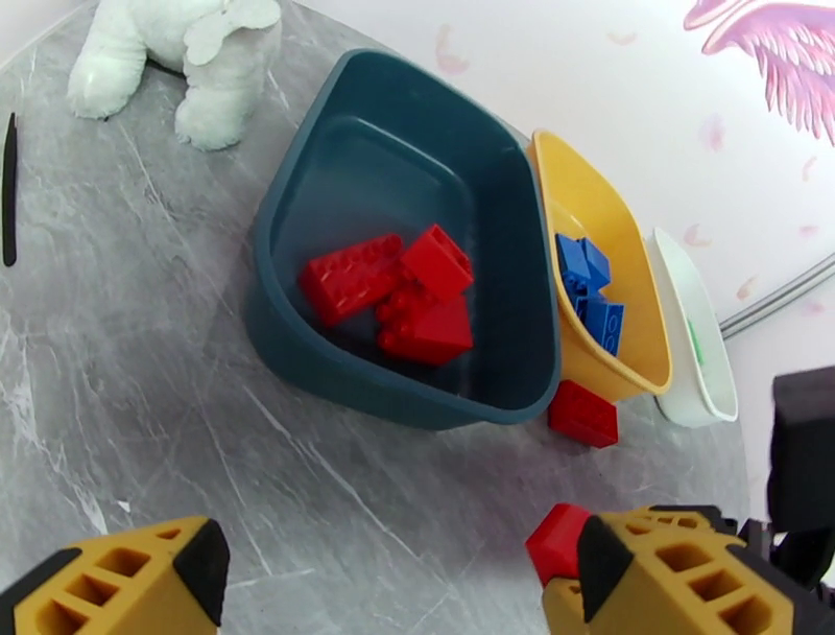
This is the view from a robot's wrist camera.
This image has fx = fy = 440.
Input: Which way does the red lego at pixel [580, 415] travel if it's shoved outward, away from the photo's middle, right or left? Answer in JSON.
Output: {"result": "right"}
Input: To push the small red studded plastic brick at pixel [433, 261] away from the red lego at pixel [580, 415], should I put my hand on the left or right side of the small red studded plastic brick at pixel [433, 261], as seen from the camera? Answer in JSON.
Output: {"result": "right"}
